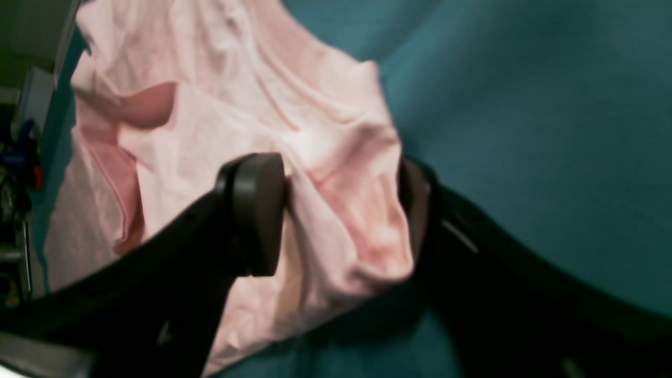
- Check: the point at (39, 145) nearer than 28 cm to camera? (Y/N)
- N.
